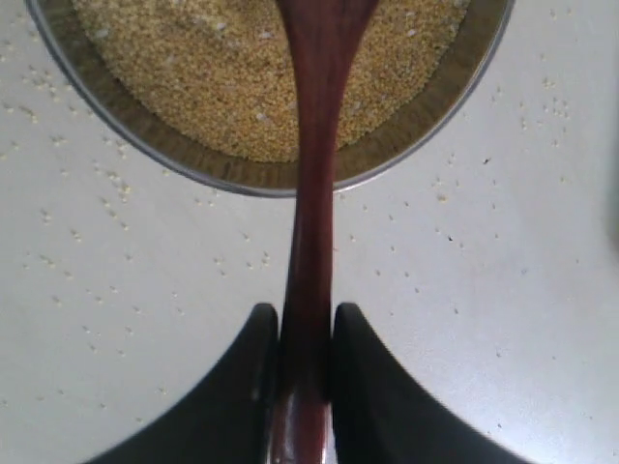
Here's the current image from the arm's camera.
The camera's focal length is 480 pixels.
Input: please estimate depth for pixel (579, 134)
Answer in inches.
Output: About 9.8 inches.
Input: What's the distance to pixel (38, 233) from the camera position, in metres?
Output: I'd estimate 0.200 metres.
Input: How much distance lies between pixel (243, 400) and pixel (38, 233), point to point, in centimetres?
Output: Looks like 16.3 centimetres.
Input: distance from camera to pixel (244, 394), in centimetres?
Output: Its depth is about 7.7 centimetres.
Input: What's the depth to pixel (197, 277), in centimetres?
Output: Estimated at 22.4 centimetres.
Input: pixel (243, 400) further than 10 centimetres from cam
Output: nope
